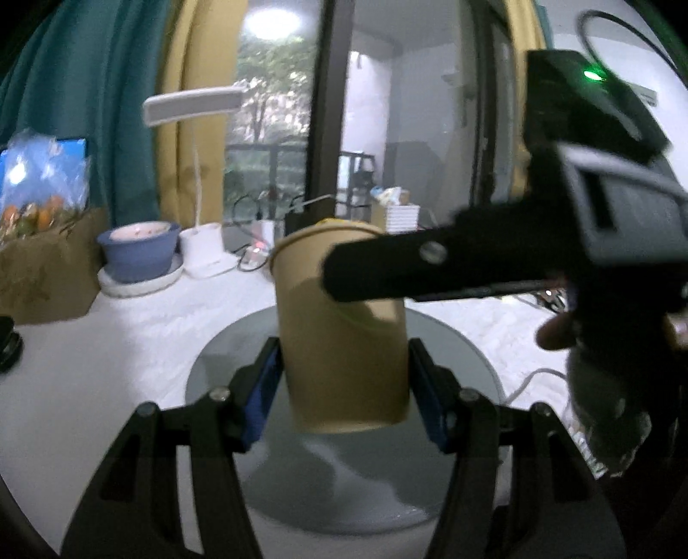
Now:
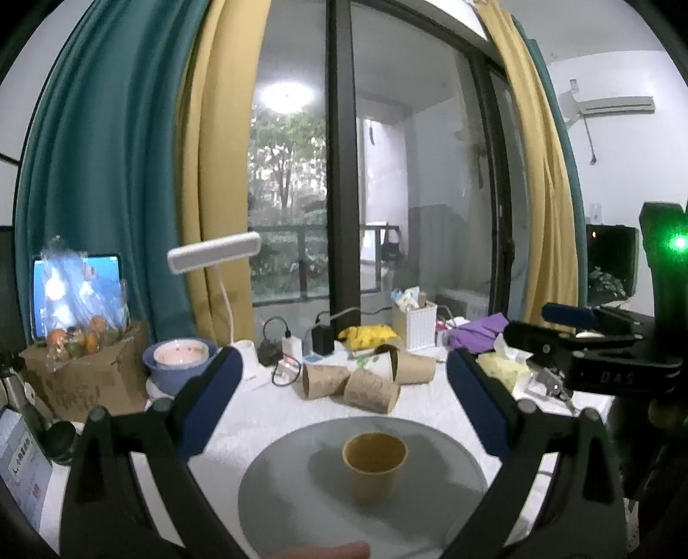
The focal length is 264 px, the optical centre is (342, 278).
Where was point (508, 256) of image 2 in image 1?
[487, 187]
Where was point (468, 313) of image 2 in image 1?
hidden
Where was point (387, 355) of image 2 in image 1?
hidden
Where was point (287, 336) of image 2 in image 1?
[258, 218]
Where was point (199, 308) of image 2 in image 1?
[165, 184]
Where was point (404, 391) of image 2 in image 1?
hidden
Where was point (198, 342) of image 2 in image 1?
[160, 224]
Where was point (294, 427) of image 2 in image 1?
[262, 306]
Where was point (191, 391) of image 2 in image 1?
on the gripper
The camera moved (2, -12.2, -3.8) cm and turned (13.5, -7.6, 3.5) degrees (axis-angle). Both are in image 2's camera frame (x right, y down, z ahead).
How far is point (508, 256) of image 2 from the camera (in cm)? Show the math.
Same point in image 1: (487, 187)
Lens distortion: too large to triangulate
Depth: about 108.0 cm
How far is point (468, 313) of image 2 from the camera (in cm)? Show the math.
Same point in image 1: hidden, so can't triangulate
Depth: about 114.0 cm
